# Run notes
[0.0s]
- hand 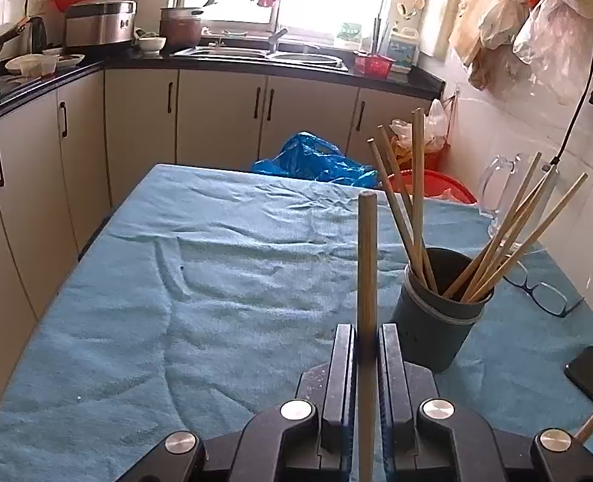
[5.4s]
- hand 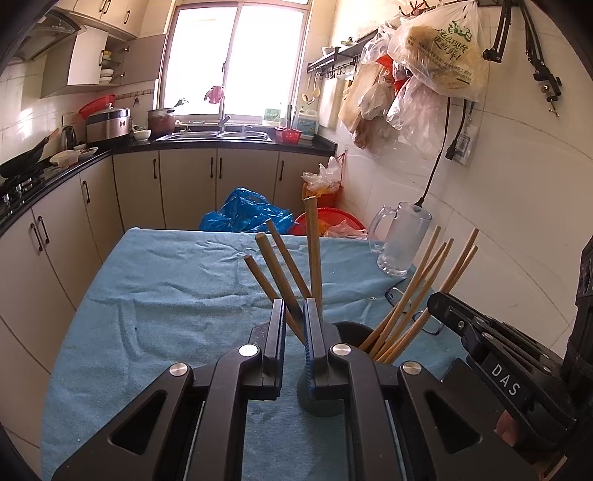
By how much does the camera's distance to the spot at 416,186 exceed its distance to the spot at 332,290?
Just about 0.26 m.
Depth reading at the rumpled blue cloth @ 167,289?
Approximately 0.33 m.
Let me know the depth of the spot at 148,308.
Close to 0.29 m.
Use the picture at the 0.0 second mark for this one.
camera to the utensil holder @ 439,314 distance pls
0.29 m or so.
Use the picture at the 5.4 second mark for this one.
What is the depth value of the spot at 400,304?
0.20 m, roughly.
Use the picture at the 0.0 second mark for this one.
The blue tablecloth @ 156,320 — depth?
About 0.35 m from the camera.
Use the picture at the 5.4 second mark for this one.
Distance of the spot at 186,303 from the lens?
Roughly 0.32 m from the viewpoint.
